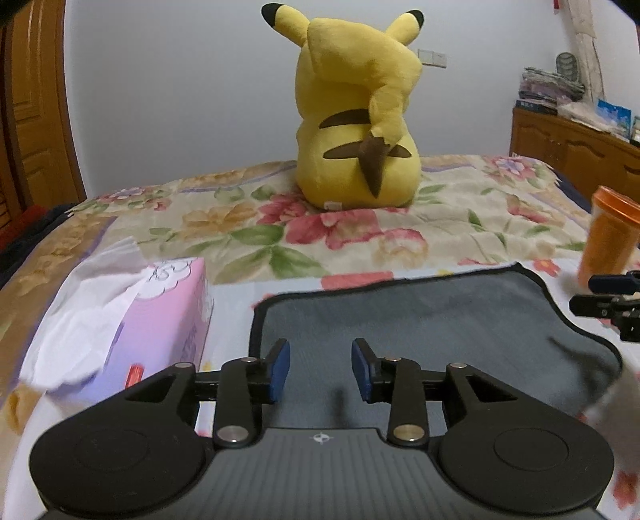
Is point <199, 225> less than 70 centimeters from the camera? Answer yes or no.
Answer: Yes
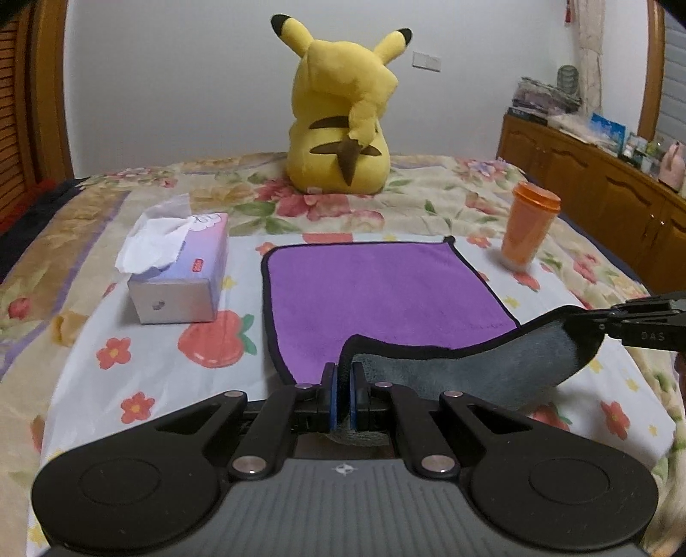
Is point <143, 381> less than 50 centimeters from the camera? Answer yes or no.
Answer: Yes
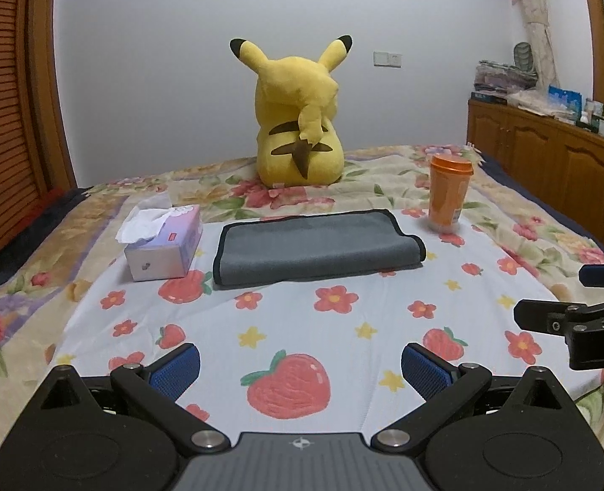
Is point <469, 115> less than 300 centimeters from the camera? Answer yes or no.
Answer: Yes
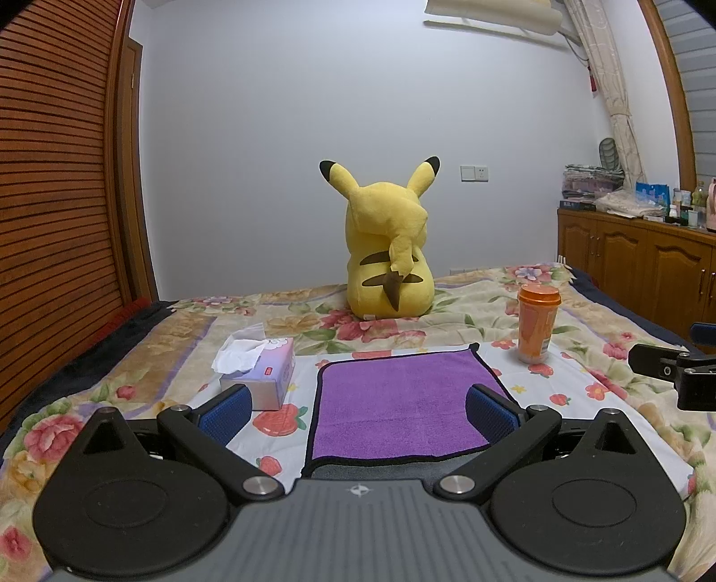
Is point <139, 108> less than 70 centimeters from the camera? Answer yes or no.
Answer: No
